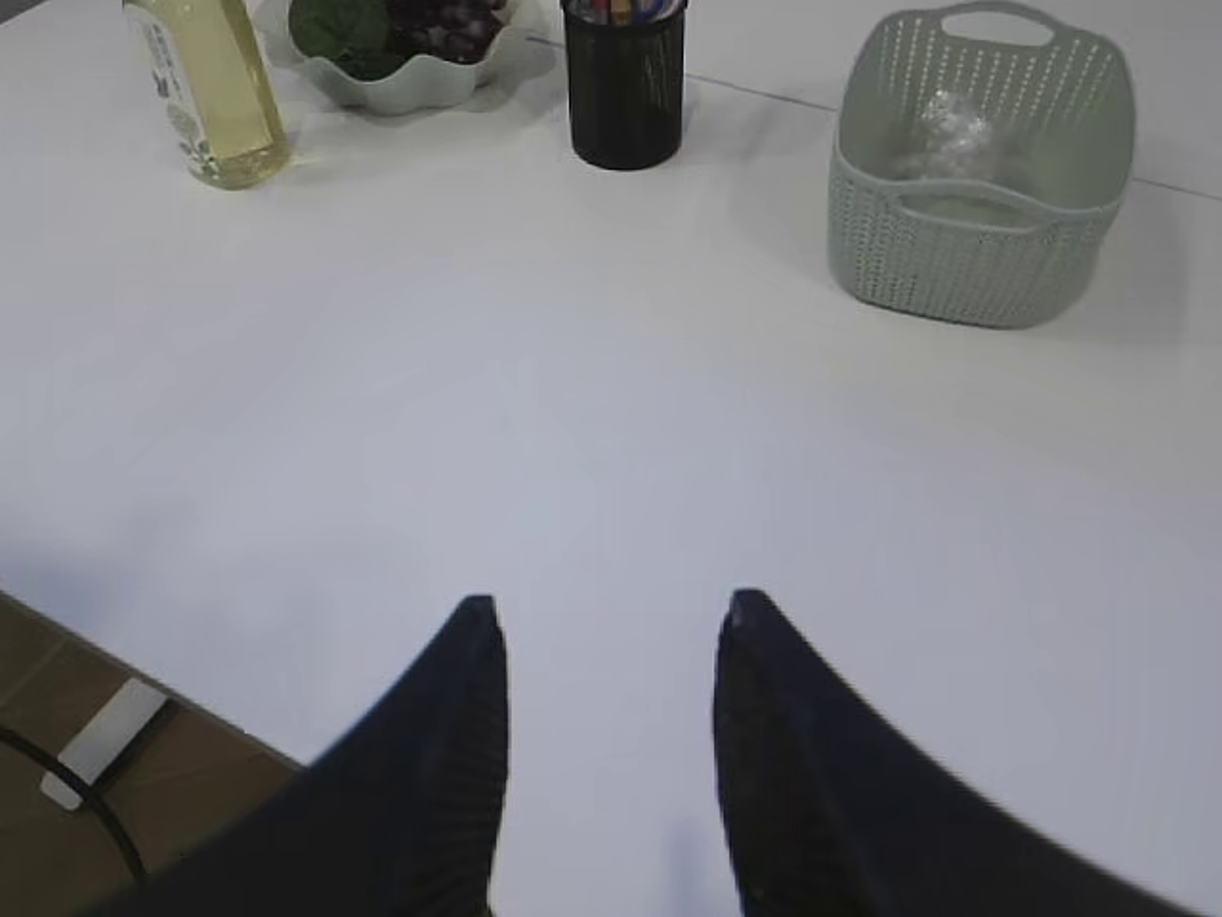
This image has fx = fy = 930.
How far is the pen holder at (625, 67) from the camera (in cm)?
61.7
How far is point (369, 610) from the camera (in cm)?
41.7
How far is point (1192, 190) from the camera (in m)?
0.61
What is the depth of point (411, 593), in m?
0.42
